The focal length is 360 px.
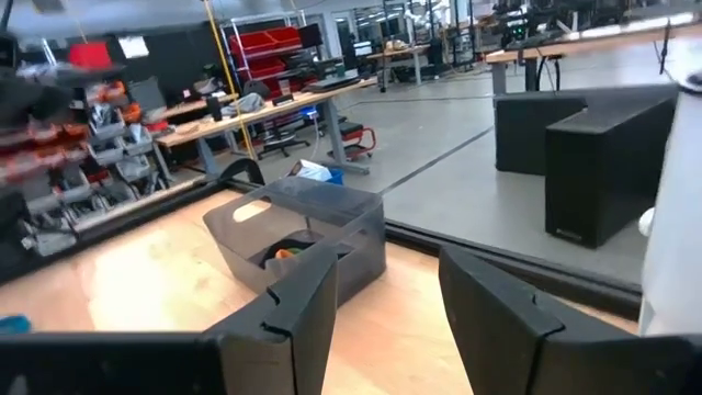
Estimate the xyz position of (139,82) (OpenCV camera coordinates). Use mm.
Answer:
(-2482, -1368, 4093)

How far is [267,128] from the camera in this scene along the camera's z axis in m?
4.229

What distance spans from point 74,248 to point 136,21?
476.8cm

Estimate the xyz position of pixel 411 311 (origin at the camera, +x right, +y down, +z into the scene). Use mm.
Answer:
(53, 101, 323)

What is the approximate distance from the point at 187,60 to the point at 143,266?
4.842 meters

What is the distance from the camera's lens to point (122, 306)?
0.428 metres

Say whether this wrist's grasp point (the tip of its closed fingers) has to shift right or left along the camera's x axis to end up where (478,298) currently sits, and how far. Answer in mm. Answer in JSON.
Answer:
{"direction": "right", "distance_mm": 18}

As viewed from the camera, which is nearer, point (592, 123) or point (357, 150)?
point (592, 123)

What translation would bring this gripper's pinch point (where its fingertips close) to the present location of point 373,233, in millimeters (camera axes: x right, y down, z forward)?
(9, 14, 241)

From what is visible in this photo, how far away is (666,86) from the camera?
5.807 ft

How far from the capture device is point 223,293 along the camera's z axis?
411 mm

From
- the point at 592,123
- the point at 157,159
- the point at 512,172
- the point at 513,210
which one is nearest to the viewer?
the point at 592,123

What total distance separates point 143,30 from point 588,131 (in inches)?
191.42

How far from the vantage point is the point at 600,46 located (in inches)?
72.93

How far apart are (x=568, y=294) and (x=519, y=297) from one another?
10.85 inches

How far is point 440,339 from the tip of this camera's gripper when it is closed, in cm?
21.0

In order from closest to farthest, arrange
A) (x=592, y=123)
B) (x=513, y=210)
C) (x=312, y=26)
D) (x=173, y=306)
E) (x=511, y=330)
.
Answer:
(x=511, y=330)
(x=173, y=306)
(x=592, y=123)
(x=513, y=210)
(x=312, y=26)

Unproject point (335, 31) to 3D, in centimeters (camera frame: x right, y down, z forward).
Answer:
(-26.6, -245.7, 513.9)

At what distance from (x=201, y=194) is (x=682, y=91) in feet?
2.473

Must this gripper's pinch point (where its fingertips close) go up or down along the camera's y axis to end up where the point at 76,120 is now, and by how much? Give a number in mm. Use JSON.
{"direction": "up", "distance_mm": 135}

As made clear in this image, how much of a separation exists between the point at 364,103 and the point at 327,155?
2.565m

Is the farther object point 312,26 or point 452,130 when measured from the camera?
point 312,26

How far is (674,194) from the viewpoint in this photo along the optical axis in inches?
5.07

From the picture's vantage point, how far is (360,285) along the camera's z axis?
359 mm

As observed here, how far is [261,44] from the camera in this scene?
16.068ft

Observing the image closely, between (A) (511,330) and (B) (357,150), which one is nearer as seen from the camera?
(A) (511,330)

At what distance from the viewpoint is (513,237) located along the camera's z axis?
1826 millimetres
